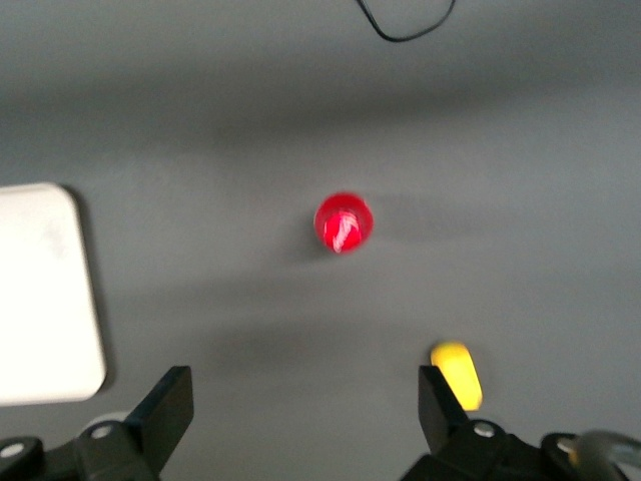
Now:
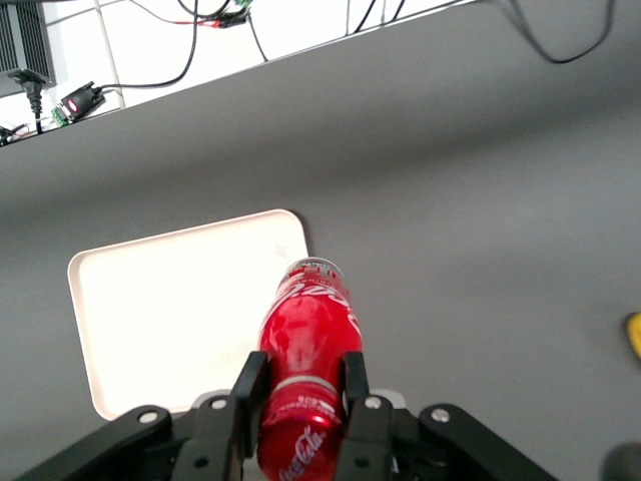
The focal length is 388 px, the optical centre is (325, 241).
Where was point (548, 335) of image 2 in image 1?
[346, 358]
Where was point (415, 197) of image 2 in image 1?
[209, 187]
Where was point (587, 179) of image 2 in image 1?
[408, 188]
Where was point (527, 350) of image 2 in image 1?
[322, 372]
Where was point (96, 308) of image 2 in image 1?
out of view
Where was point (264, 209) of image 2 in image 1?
[34, 181]
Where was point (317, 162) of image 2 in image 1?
[97, 131]
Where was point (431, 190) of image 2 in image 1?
[228, 181]
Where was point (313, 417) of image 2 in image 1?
moved
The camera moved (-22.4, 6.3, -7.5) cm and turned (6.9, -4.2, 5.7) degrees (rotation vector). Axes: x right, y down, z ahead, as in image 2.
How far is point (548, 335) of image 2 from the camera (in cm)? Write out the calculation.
Match in image 1: (346, 358)
Lens distortion: small
Without the rotation = (346, 358) rotated by (-6.9, 4.2, -5.7) degrees = (391, 408)
Disparity in x = 391 − 548 = -157 px
Pixels from centre = 391 − 325 = 66 px
Depth = (focal length × move right − pixels from centre × move ahead) ÷ disparity = (388 × (-22.4) − 66 × (-7.5)) ÷ (-157) = (-8691.2 − (-495)) ÷ (-157) = -8196.2 ÷ (-157) = 52.2 cm
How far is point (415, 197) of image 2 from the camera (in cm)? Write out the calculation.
Match in image 1: (209, 187)
Lens distortion: small
Without the rotation = (209, 187) rotated by (-6.9, 4.2, -5.7) degrees = (238, 245)
Disparity in x = 238 − 415 = -177 px
Pixels from centre = 238 − 325 = -87 px
Depth = (focal length × move right − pixels from centre × move ahead) ÷ disparity = (388 × (-22.4) − (-87) × (-7.5)) ÷ (-177) = (-8691.2 − 652.5) ÷ (-177) = -9343.7 ÷ (-177) = 52.8 cm
